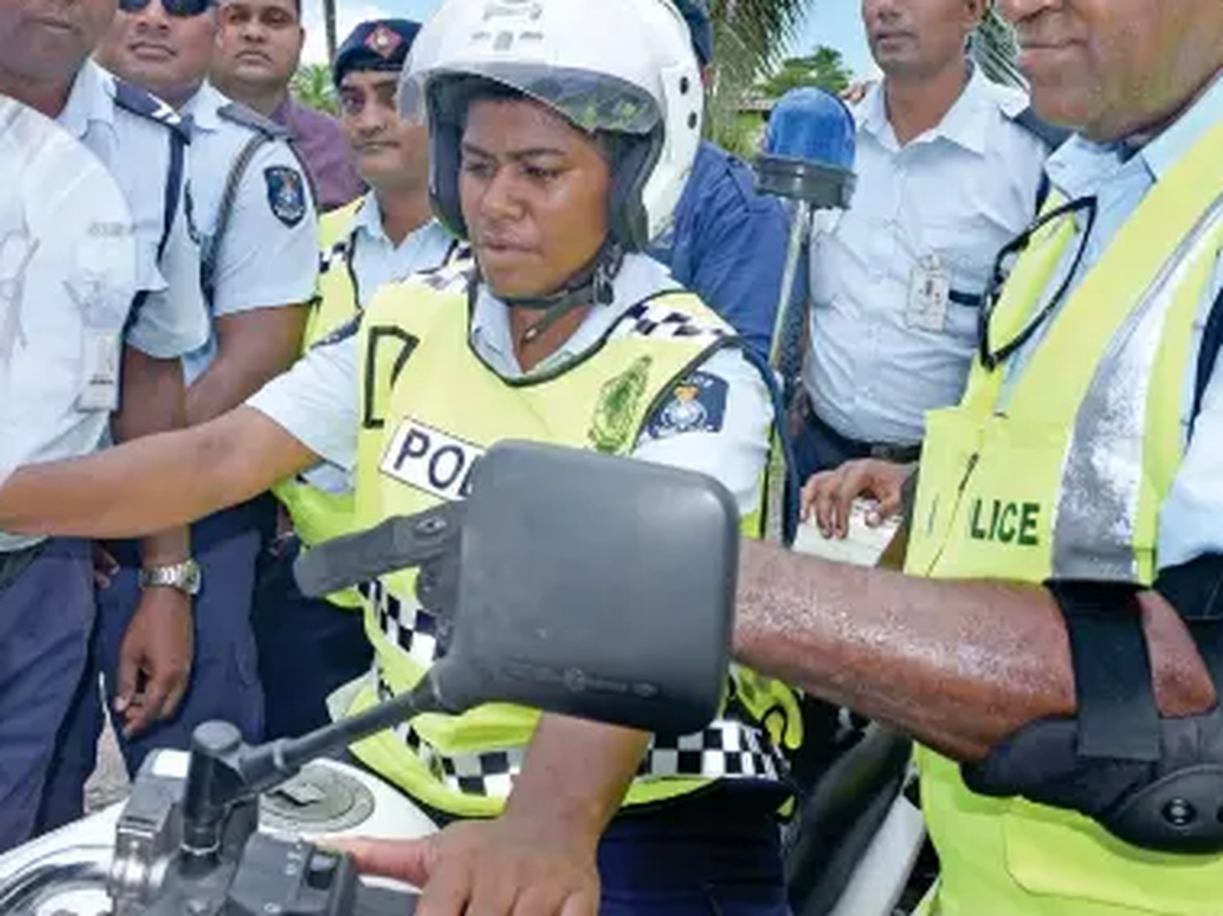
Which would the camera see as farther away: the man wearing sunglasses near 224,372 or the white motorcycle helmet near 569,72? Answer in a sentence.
Comparing how far the man wearing sunglasses near 224,372 and the white motorcycle helmet near 569,72 are from the camera, the farther is the man wearing sunglasses.
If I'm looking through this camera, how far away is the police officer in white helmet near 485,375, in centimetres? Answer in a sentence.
The z-distance from the camera to the police officer in white helmet near 485,375 is 180 centimetres.
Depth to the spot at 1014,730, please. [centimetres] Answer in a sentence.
The camera sees the spot at 1014,730 at a depth of 131 centimetres.
